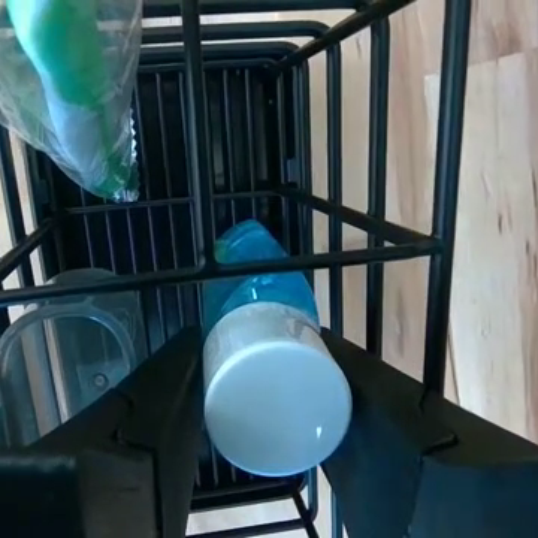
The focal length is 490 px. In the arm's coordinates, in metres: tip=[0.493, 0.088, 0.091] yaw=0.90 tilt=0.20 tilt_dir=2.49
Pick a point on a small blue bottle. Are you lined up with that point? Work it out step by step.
Small blue bottle: at (265, 372)
Where the gripper would land: (257, 357)
Gap right in the picture ~ -0.002 m
Gap up in the picture ~ 0.010 m (measured in the arm's xy plane; from this camera angle, the point appears below the landing spot)
Picture right, in the arm's axes = (cos(yaw), sin(yaw)) = (cos(0.90), sin(0.90)) = (0.622, 0.783)
Picture up, in the arm's axes = (-sin(yaw), cos(yaw)) = (-0.783, 0.622)
Move = gap right * picture right + gap up * picture up = -0.002 * (0.622, 0.783) + 0.010 * (-0.783, 0.622) = (-0.009, 0.005) m
Goal = tip + move = (0.493, 0.088) + (-0.009, 0.005) = (0.484, 0.093) m
Length of the move = sqrt((-0.009)**2 + 0.005**2) = 0.010 m
Lined up (within 0.02 m)? 0.010 < 0.02, so yes
